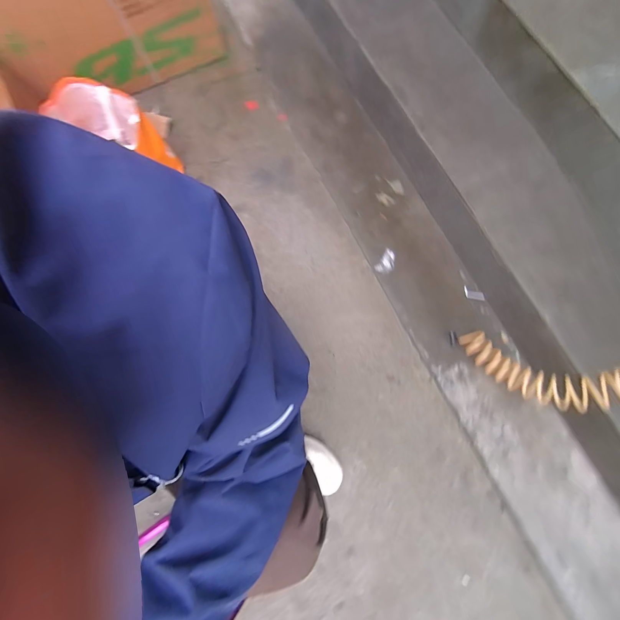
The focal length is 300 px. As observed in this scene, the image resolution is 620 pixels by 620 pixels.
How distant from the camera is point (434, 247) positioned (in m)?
0.955

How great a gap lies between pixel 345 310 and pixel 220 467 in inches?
27.19

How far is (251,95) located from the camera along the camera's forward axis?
3.588ft

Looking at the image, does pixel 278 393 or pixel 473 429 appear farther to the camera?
pixel 473 429

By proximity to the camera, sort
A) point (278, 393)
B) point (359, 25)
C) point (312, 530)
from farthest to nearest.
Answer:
point (359, 25), point (312, 530), point (278, 393)

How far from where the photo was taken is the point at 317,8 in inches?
40.73

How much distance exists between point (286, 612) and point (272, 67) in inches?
67.34

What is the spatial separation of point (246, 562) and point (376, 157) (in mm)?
1104

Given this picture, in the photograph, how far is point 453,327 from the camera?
2.974ft

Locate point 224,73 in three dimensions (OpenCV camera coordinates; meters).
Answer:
(-0.321, -0.890, 1.141)

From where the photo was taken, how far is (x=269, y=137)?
1081 mm

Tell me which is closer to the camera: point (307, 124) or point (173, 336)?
point (173, 336)

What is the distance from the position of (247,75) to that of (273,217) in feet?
1.979

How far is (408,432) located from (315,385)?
0.285m

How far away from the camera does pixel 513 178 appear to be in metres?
0.825

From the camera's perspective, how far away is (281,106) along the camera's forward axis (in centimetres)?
109.8

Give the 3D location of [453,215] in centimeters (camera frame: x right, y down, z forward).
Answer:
(42.7, -28.3, 90.6)

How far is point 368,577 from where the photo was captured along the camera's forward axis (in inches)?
29.90

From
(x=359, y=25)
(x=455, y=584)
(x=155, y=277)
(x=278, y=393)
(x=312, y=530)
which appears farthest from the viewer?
(x=359, y=25)

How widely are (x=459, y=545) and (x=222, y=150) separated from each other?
1.362 meters

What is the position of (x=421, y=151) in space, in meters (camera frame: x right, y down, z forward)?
(0.341, -0.487, 0.933)

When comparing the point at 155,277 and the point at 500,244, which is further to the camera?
the point at 500,244

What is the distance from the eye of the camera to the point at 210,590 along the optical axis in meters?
0.279
